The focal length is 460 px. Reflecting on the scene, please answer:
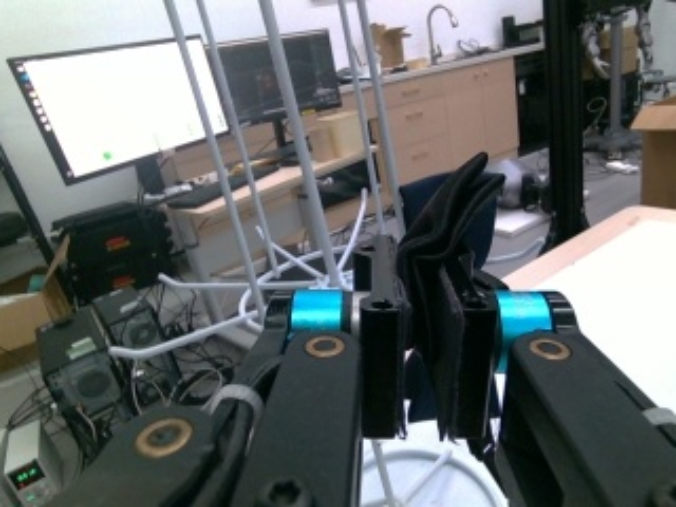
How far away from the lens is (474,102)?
10.984 feet

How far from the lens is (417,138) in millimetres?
3180

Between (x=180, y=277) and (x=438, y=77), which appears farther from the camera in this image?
(x=438, y=77)

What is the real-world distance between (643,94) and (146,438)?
4.240 metres

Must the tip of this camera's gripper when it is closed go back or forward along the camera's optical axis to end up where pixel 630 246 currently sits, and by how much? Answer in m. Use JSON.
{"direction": "forward", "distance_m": 0.521}

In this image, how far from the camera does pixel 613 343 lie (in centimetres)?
45.3

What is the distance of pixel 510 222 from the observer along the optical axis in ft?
7.984

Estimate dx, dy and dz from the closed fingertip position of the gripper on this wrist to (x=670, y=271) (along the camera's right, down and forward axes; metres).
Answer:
(0.403, 0.015, 0.438)

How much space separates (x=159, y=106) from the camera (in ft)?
5.143

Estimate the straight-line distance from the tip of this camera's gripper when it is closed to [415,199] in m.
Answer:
0.105

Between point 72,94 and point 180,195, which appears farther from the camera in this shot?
point 180,195

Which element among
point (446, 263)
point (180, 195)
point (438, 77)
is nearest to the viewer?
point (446, 263)

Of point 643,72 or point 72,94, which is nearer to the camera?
point 72,94

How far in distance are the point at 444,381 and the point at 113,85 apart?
5.358 ft

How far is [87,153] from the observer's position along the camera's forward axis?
56.70 inches

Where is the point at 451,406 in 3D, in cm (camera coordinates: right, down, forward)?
(2.2, 3.0, 9.0)

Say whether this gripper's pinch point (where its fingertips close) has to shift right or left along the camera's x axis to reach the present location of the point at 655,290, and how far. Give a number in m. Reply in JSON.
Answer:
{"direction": "right", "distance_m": 0.362}

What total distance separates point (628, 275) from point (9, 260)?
289.3 cm

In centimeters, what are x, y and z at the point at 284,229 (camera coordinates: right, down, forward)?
(-24.3, -11.1, 212.9)

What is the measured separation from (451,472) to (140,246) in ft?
8.308

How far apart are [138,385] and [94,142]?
78.1 centimetres

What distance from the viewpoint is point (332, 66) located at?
2003 mm

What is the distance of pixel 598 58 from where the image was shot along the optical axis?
128.86 inches

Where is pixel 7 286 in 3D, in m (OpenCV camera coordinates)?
(-1.536, 0.153, 2.211)

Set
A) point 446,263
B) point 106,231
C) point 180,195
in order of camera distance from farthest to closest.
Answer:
point 106,231 > point 180,195 > point 446,263

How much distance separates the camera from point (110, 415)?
1379 mm

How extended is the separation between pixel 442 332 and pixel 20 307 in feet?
7.879
